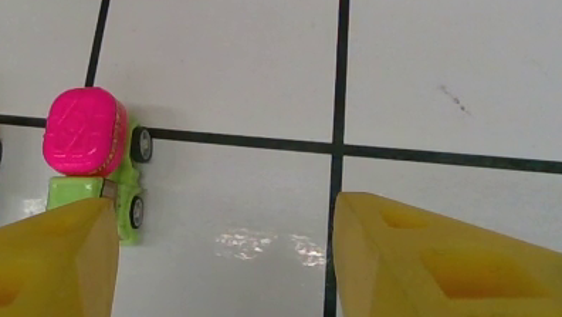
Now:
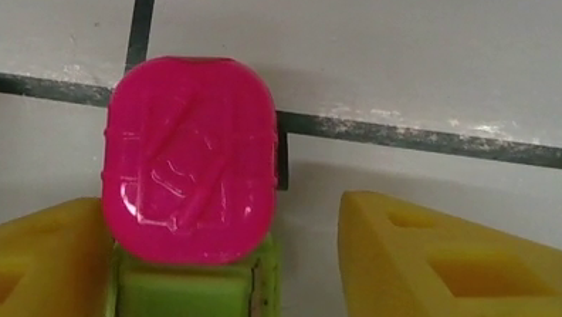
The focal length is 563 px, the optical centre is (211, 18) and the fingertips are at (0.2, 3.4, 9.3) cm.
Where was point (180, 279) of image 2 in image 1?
[68, 179]
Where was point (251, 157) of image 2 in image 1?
[100, 125]
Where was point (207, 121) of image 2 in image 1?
[82, 110]
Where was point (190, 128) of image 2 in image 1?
[75, 113]
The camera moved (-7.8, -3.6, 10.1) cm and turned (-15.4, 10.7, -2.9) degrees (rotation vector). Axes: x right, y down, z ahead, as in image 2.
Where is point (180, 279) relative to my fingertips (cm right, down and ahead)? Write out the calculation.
In image 1: (68, 179)
Lens distortion: small
Corrected for the turn = (68, 179) rotated by (15.4, -10.7, 2.9) degrees = (-48, 18)
Disparity in y = 18 - 279 = -261 px
Pixels from centre = 18 - 18 = 0 px
Depth = (focal length * move down - pixels from centre * move ahead) / disparity = (563 * (-3.6) - 0 * 10.1) / (-261) = (-2026.8 - 0) / (-261) = -2026.8 / (-261) = 7.8 cm
Right of the camera = (x - centre x) * depth / focal length = (180 - 211) * 7.8 / 563 = -0.4 cm
Down from the camera = (y - centre y) * depth / focal length = (279 - 18) * 7.8 / 563 = 3.6 cm
From the fingertips = (right, down, depth) - fingertips = (-0.4, 3.6, 7.8) - (0.2, 3.4, 9.3) = (-0.6, 0.2, -1.5) cm
Would closing now pinch that exact spot? yes
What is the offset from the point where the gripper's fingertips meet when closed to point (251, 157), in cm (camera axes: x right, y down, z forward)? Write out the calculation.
In image 1: (100, 125)
Lens distortion: small
Corrected for the turn = (100, 125) rotated by (15.4, -10.7, 2.9) degrees = (-15, -35)
Disparity in x = -15 - 251 = -266 px
Pixels from centre = -15 - 211 = -226 px
Depth = (focal length * move right - pixels from centre * move ahead) / disparity = (563 * (-7.8) - (-226) * 10.1) / (-266) = (-4391.4 - (-2282.6)) / (-266) = -2108.8 / (-266) = 7.9 cm
Right of the camera = (x - centre x) * depth / focal length = (251 - 211) * 7.9 / 563 = 0.6 cm
Down from the camera = (y - centre y) * depth / focal length = (157 - 18) * 7.9 / 563 = 2.0 cm
From the fingertips = (right, down, depth) - fingertips = (0.6, 2.0, 7.9) - (0.2, 3.4, 9.3) = (0.4, -1.4, -1.4) cm
Would closing now pinch that exact spot? no
